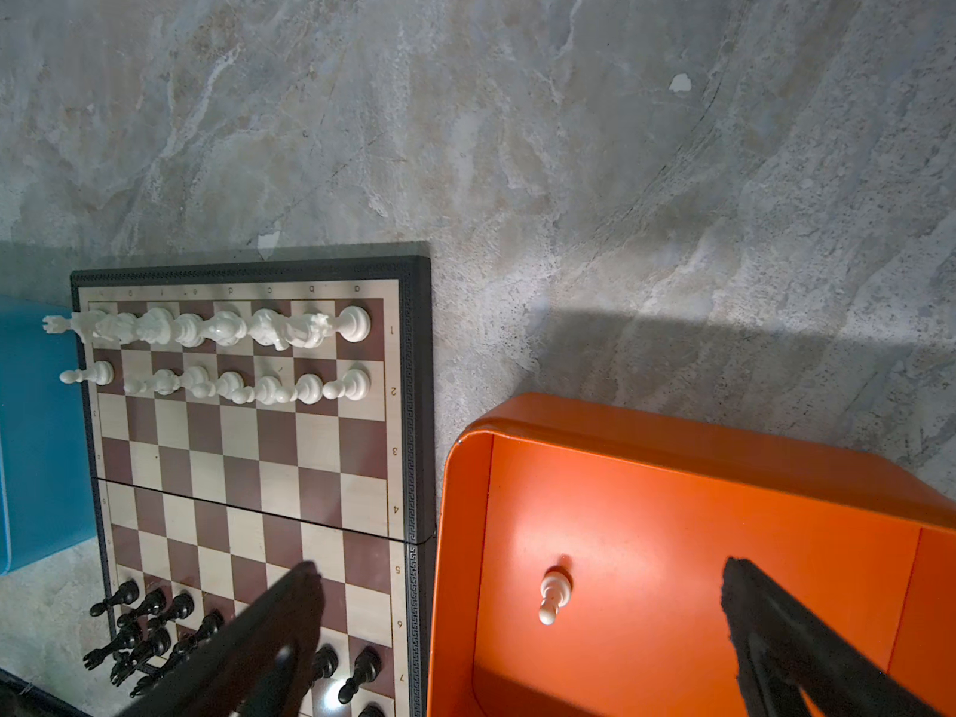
[request] Of the white pawn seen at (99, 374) and the orange tray seen at (625, 496), which one is farther from the gripper's fingertips?
[reply] white pawn
[request] Reply with right or left: which side of the board seen at (235, 491) is the orange tray seen at (625, 496) on in the image?
[reply] right
